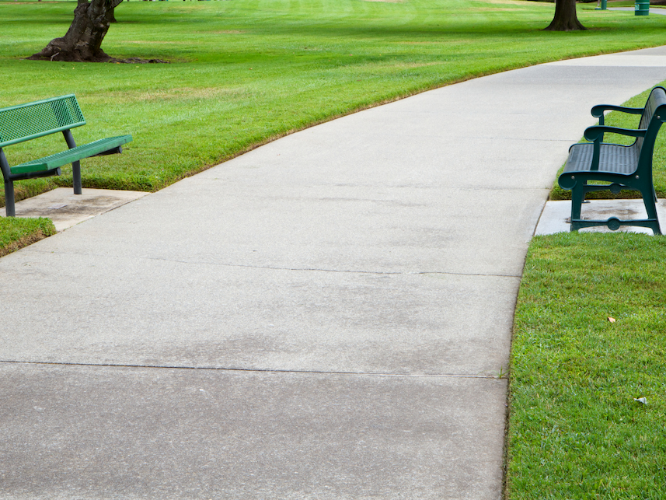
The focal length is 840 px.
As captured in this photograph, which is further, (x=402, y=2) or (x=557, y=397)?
(x=402, y=2)

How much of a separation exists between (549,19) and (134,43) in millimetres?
22682

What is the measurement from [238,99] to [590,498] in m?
12.0

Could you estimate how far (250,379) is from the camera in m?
3.90

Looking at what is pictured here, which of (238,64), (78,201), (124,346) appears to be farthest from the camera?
(238,64)

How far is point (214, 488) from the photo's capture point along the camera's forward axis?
119 inches

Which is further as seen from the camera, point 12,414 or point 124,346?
point 124,346

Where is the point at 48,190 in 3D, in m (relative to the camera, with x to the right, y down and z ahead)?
(-2.77, -0.58, 8.13)

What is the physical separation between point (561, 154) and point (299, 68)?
11.2m

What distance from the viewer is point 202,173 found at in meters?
8.66

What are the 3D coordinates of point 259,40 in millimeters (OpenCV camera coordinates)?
(-2701, -7646, 30643)

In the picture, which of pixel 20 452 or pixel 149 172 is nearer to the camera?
pixel 20 452

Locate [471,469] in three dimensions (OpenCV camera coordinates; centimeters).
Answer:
(52, 82, 314)

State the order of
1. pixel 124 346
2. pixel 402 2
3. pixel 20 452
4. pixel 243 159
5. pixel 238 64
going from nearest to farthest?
pixel 20 452
pixel 124 346
pixel 243 159
pixel 238 64
pixel 402 2

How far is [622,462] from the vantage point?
3057 mm

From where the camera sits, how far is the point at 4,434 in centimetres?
342

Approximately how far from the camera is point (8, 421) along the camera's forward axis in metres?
3.52

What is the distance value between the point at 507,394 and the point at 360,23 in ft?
129

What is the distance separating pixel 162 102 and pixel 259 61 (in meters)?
8.50

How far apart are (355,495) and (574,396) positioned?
113 centimetres

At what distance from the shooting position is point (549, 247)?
5779 millimetres

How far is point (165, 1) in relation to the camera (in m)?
67.0

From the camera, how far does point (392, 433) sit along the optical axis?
3.41 meters
